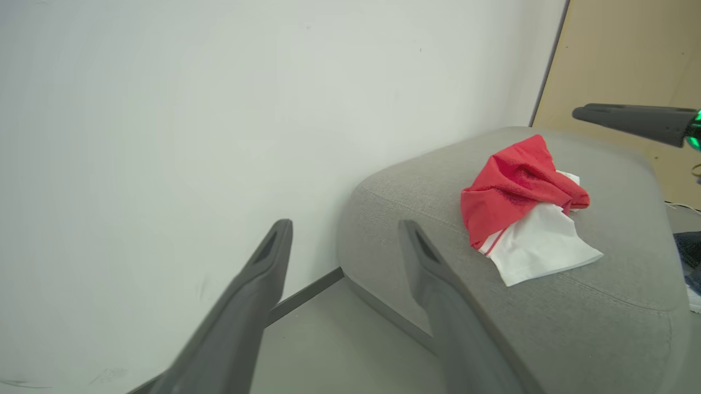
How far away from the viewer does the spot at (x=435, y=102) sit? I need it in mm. ~769 mm
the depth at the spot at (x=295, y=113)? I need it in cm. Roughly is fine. ~47 cm
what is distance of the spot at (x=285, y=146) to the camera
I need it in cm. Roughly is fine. ~48 cm
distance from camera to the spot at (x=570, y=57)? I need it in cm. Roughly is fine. ~144 cm
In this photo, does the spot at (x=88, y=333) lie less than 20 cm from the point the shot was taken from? no
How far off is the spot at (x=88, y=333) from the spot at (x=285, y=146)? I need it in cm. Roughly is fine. ~40 cm
